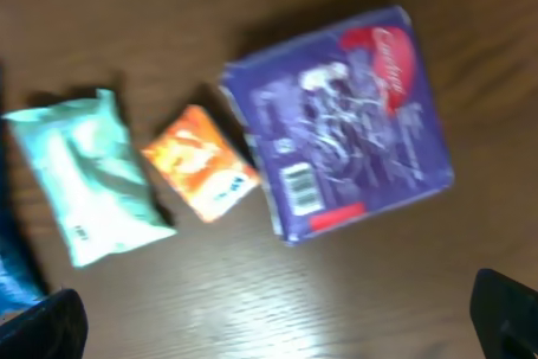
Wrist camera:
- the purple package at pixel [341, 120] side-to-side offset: Right: 4.6 centimetres
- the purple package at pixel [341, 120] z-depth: 24.4 centimetres
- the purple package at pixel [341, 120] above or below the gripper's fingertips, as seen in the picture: Above
